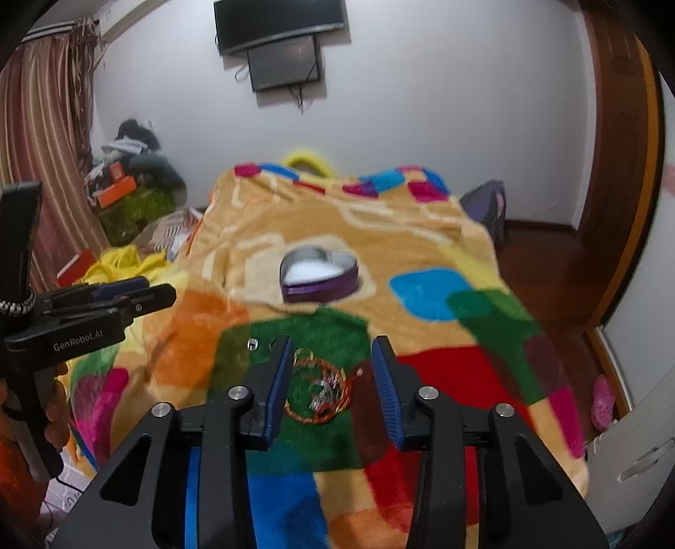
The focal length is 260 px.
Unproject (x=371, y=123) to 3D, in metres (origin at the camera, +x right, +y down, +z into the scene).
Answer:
(0.237, -0.883, 1.271)

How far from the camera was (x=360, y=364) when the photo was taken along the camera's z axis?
225 millimetres

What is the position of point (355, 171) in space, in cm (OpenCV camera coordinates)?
(15.9, -65.1, 147.1)

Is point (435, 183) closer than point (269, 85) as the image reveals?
Yes

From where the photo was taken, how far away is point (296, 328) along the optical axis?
274mm

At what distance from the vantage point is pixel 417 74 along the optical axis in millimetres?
1039

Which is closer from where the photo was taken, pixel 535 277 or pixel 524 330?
pixel 524 330

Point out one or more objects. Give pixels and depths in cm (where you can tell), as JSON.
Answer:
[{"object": "blanket", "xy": [422, 248], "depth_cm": 38.0}, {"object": "heart tin", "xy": [318, 275]}]

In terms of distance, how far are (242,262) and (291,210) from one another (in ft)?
0.483

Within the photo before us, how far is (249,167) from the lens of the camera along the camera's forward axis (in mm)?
770

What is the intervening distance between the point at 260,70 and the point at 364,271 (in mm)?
1405

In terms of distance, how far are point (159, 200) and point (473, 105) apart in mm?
2141

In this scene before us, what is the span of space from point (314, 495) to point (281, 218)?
1.425ft

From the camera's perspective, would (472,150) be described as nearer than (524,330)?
No

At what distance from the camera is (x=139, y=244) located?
1.032 meters

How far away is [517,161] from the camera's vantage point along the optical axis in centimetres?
122.0

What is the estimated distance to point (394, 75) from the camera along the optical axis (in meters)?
1.070

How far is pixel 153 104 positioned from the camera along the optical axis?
1218 mm
